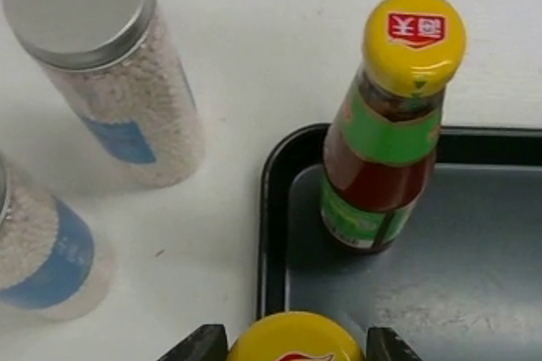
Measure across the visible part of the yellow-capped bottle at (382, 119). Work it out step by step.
Real size ≈ 3.9 cm
Endpoints: (341, 108), (436, 134)
Apparent size = √((436 − 341)² + (134 − 108)²) = 98 px
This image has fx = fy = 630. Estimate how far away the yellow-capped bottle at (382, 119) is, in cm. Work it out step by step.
Distance = focal length × real size / apparent size = 630 × 3.9 / 98 = 25.1 cm
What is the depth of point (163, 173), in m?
0.366
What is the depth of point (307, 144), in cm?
37.5
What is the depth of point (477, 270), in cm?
37.8
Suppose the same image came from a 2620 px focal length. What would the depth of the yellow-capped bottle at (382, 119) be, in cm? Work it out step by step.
Distance = focal length × real size / apparent size = 2620 × 3.9 / 98 = 104.3 cm
